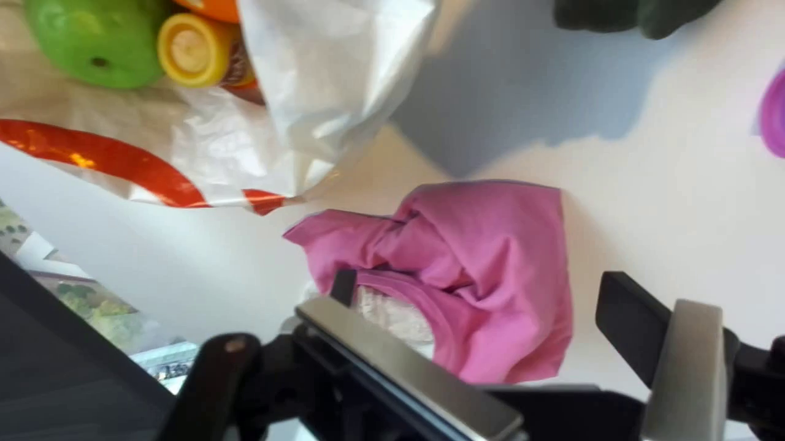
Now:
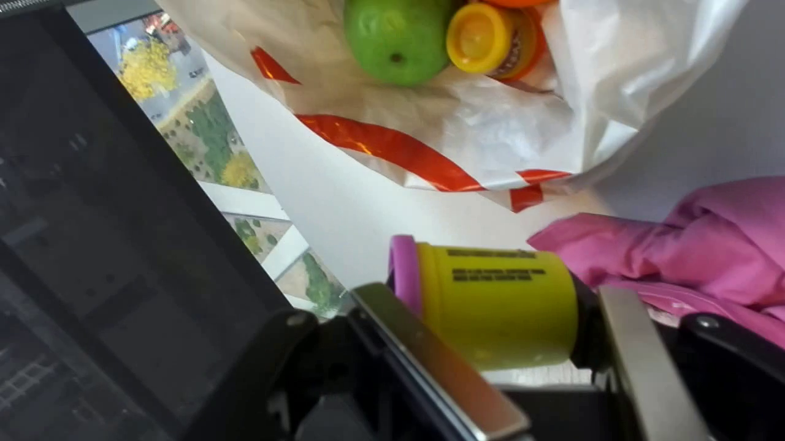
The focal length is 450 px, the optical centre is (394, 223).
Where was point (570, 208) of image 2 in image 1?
[319, 205]
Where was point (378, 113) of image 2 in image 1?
[89, 117]
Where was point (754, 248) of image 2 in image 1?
[446, 246]
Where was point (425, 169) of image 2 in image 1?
[151, 181]
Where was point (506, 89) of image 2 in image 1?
[236, 100]
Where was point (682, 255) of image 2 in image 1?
[401, 250]
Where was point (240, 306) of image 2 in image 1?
out of view
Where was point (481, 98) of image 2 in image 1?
[212, 106]
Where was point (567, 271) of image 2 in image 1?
moved
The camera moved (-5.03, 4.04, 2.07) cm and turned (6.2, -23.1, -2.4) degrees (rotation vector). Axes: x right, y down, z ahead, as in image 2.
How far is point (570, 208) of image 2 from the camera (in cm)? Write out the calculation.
Same point in image 1: (319, 205)
Lens distortion: small
Corrected for the turn = (319, 205) rotated by (-6.2, 23.1, 2.4) degrees = (503, 255)
Disparity in x = 503 - 570 = -67 px
Pixels from centre = 503 - 394 = 109 px
Depth = (focal length * move right - pixels from centre * move ahead) / disparity = (450 * (-5.03) - 109 * 2.07) / (-67) = (-2263.5 - 225.63) / (-67) = -2489.13 / (-67) = 37.2 cm
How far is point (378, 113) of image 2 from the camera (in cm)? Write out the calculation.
Same point in image 1: (89, 117)
Lens distortion: small
Corrected for the turn = (89, 117) rotated by (-6.2, 23.1, 2.4) degrees = (312, 173)
Disparity in x = 312 - 378 = -66 px
Pixels from centre = 312 - 394 = -82 px
Depth = (focal length * move right - pixels from centre * move ahead) / disparity = (450 * (-5.03) - (-82) * 2.07) / (-66) = (-2263.5 - (-169.74)) / (-66) = -2093.76 / (-66) = 31.7 cm
